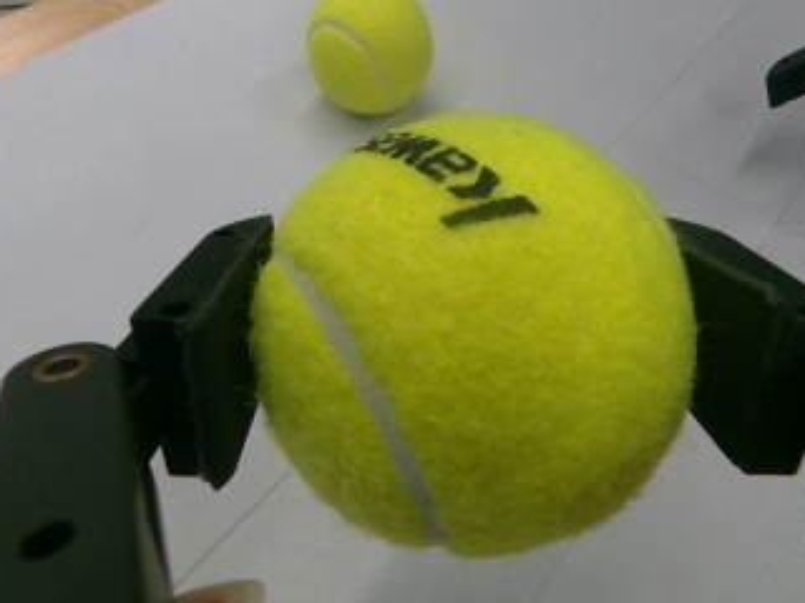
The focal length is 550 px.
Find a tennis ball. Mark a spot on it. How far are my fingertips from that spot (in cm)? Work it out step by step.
Where the fingertips would meet: at (449, 278), depth ≈ 10.8 cm
Tennis ball: at (474, 327), depth ≈ 6.8 cm
Ahead = object depth − fingertip depth = 6.8 − 10.8 = -4.0 cm
Right of the fingertips ≈ 0.1 cm
Down from the fingertips ≈ 0.8 cm
Distance = √(ahead² + right² + down²) = √((-4.0)² + 0.1² + 0.8²) = 4.1 cm
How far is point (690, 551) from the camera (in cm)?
19.0
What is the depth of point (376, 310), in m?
0.071
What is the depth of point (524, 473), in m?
0.069
